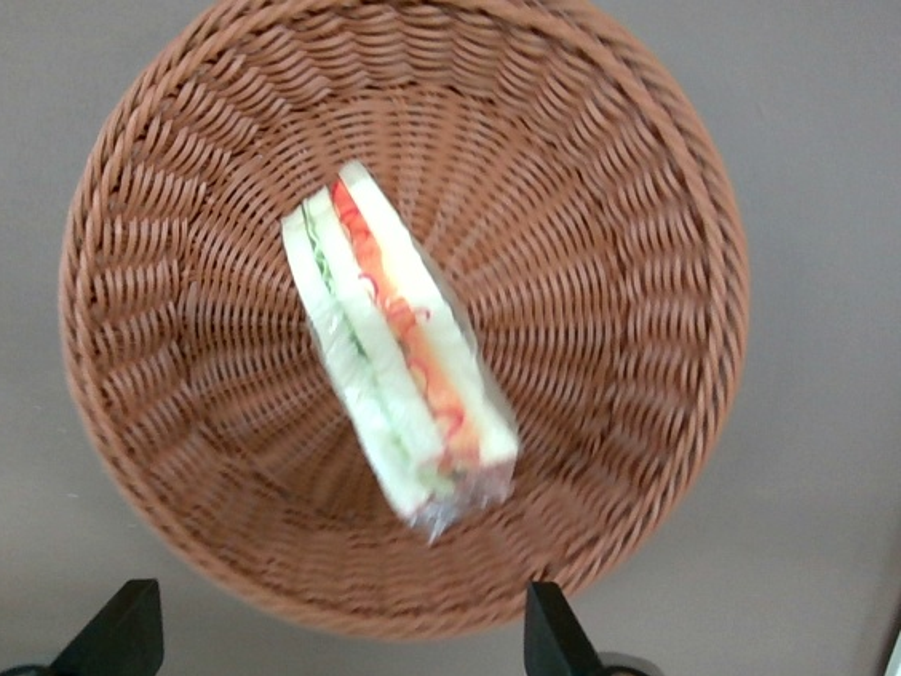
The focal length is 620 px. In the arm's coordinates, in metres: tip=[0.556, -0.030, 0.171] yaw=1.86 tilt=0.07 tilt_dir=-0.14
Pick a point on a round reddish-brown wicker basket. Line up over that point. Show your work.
Round reddish-brown wicker basket: at (182, 240)
Spot straight below the gripper: (378, 418)
Error right in the picture ≈ -0.090 m
Error up in the picture ≈ 0.093 m
Picture right, in the arm's axes = (cos(yaw), sin(yaw)) = (cos(1.86), sin(1.86)) = (-0.285, 0.958)
Picture up, in the arm's axes = (-sin(yaw), cos(yaw)) = (-0.958, -0.285)
Move = error right × picture right + error up × picture up = -0.090 × (-0.285, 0.958) + 0.093 × (-0.958, -0.285) = (-0.063, -0.113) m
New position = tip + move = (0.556, -0.030) + (-0.063, -0.113) = (0.493, -0.143) m
Distance to move = √((-0.063)² + (-0.113)²) = 0.129 m
Lined up before the move (within 0.02 m)? 0.129 ≥ 0.02, so no
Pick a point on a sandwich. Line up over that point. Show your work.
Sandwich: at (398, 365)
Spot straight below the gripper: (378, 418)
Error right in the picture ≈ 0.013 m
Error up in the picture ≈ 0.047 m
Picture right, in the arm's axes = (cos(yaw), sin(yaw)) = (cos(1.86), sin(1.86)) = (-0.285, 0.958)
Picture up, in the arm's axes = (-sin(yaw), cos(yaw)) = (-0.958, -0.285)
Move = error right × picture right + error up × picture up = 0.013 × (-0.285, 0.958) + 0.047 × (-0.958, -0.285) = (-0.049, -0.001) m
New position = tip + move = (0.556, -0.030) + (-0.049, -0.001) = (0.507, -0.031) m
Distance to move = √((-0.049)² + (-0.001)²) = 0.049 m
Lined up before the move (within 0.02 m)? 0.049 ≥ 0.02, so no
